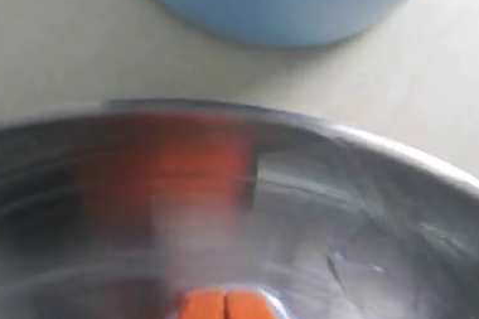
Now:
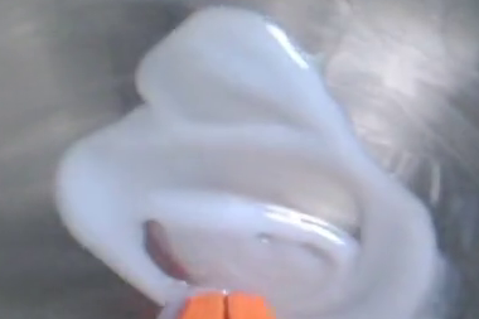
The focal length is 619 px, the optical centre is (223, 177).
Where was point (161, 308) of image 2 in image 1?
out of view
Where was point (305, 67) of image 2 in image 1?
out of view
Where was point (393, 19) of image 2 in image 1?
[374, 297]
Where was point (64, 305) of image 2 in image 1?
out of view
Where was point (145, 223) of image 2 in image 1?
out of view
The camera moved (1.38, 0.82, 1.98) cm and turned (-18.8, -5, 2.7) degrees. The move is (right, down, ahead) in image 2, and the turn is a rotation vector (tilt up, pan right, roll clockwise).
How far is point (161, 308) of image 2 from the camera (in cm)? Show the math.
In image 1: out of view, so can't triangulate
Depth by eye ≈ 12.2 cm
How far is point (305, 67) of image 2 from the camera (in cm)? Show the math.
In image 1: out of view, so can't triangulate
Depth by eye ≈ 11.3 cm
